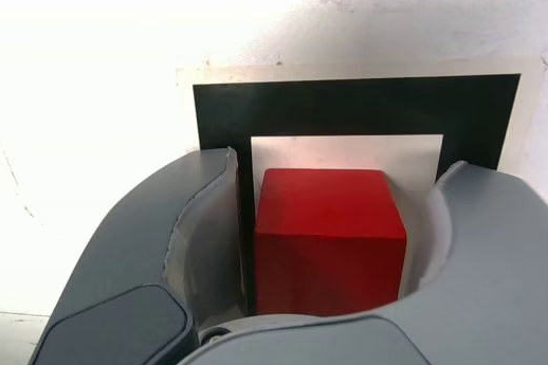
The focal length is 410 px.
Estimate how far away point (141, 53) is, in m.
0.13
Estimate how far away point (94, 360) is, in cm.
6.4
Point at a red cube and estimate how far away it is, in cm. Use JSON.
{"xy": [330, 235], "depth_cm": 10.9}
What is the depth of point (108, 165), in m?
0.15
